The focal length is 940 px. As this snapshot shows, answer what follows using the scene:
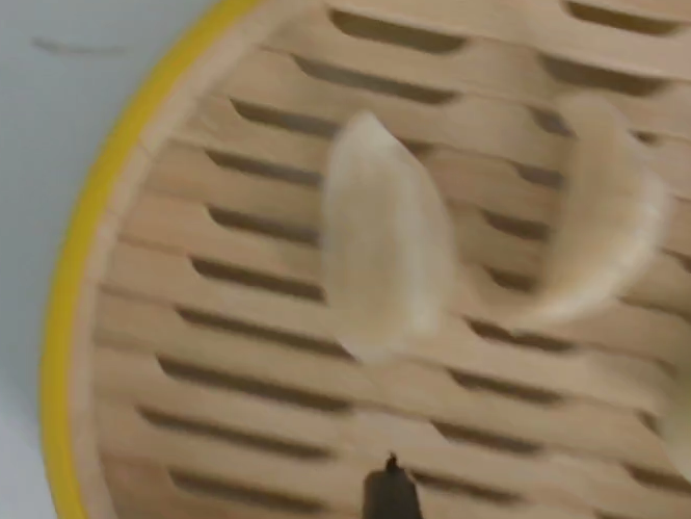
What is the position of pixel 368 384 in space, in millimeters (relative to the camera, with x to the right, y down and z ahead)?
(6, 31, 230)

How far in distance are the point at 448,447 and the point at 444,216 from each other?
0.06 m

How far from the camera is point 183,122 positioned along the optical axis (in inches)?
8.70

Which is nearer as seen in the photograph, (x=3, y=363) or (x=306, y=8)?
(x=306, y=8)

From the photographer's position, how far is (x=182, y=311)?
0.742ft

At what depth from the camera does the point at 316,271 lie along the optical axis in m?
0.23

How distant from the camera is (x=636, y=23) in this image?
23.3 centimetres

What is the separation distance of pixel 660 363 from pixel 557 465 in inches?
1.38

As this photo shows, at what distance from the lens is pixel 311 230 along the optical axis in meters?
0.23

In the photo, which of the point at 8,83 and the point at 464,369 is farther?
the point at 8,83

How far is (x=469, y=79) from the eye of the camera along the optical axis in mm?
231

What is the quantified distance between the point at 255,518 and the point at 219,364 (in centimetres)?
3.9

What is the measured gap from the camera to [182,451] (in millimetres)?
225

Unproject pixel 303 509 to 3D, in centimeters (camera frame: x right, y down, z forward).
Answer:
(-1.0, 6.1, 22.8)

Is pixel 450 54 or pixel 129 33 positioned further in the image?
pixel 129 33

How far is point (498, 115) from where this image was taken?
0.764 feet

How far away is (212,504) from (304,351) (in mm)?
44

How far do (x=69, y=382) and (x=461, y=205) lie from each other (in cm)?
10.3

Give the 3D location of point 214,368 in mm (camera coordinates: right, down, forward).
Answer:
(-32, 27, 227)

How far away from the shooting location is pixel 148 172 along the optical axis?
221 mm

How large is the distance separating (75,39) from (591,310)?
153 mm
